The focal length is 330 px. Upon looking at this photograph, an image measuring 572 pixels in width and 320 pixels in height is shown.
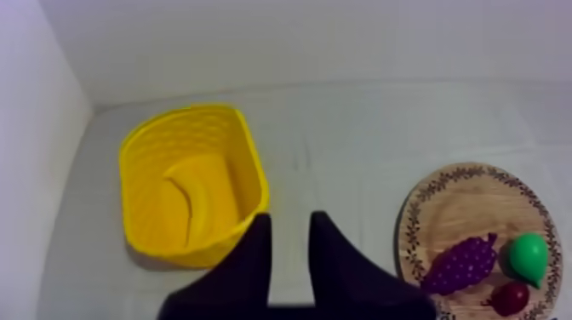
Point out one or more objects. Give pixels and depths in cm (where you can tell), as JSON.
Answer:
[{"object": "yellow basket", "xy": [253, 180]}, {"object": "banana", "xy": [191, 201], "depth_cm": 51.0}]

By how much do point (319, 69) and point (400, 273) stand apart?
1.392ft

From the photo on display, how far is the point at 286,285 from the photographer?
439 mm

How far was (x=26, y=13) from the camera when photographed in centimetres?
41.4

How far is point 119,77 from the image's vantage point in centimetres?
61.4

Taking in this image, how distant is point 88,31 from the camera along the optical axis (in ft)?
1.713

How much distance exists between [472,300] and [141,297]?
0.491 m

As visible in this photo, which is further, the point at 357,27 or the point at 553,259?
the point at 357,27

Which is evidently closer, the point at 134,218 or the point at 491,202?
the point at 134,218

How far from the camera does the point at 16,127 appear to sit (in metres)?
0.415

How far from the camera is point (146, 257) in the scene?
0.461 metres

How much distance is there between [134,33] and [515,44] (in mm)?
842

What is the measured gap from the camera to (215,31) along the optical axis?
57.1 centimetres

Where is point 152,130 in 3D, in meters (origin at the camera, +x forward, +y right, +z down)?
(0.475, -0.203, -0.049)

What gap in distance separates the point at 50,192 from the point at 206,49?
0.409 metres

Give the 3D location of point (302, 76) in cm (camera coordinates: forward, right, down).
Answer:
(66.1, 3.5, -17.7)

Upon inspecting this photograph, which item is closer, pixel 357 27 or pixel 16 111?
pixel 16 111

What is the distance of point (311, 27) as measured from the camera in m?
0.582
